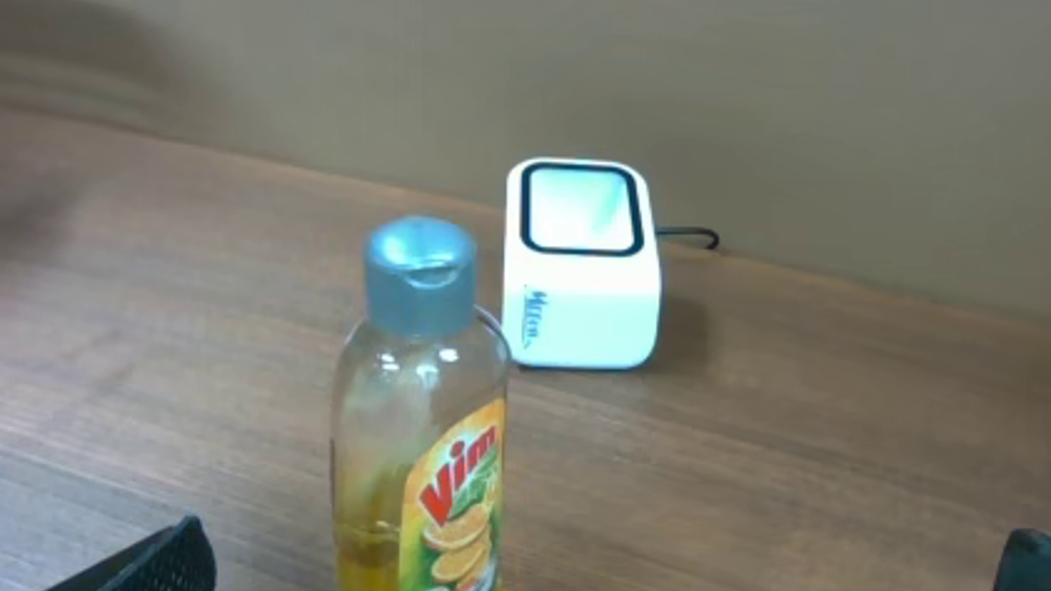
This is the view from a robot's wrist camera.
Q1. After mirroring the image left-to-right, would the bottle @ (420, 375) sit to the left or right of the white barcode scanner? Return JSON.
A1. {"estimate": "right"}

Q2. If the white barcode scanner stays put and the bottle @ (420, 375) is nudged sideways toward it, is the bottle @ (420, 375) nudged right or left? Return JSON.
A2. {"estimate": "right"}

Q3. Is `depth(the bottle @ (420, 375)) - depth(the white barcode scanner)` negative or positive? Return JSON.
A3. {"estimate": "negative"}

